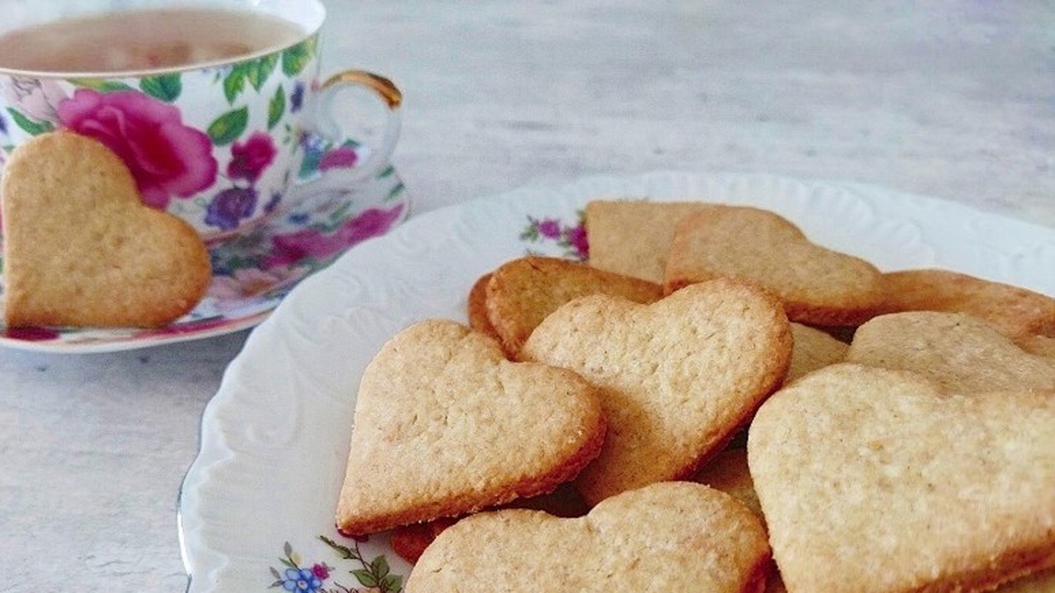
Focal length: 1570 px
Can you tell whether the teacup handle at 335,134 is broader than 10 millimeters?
yes
